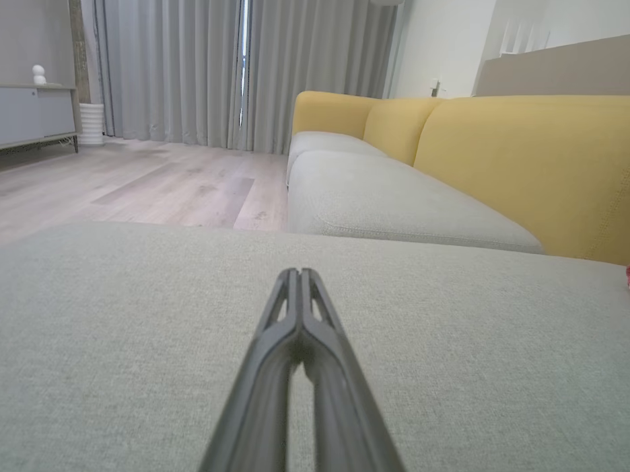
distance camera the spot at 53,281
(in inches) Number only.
11.8
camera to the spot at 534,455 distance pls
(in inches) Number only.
7.9
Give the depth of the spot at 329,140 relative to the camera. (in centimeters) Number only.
213.0
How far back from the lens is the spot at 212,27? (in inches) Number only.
129.0
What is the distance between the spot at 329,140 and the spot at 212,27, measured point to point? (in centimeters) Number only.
217.9
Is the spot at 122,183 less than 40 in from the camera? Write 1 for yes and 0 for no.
0
